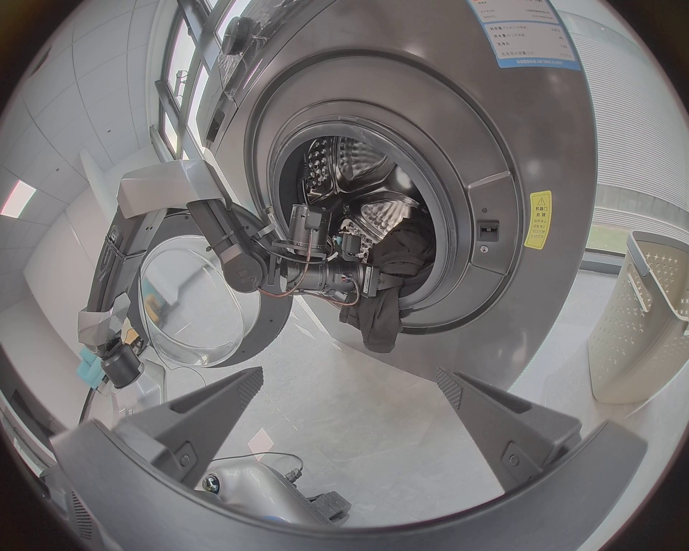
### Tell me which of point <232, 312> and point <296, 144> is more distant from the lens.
point <232, 312>

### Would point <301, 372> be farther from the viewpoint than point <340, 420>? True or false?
true

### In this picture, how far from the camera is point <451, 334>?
about 27.2 cm

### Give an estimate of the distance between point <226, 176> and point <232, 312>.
about 31.2 cm

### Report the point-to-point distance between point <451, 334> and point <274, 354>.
about 75.0 cm

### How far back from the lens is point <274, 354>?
about 77.4 cm

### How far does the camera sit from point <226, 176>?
about 35.6 cm

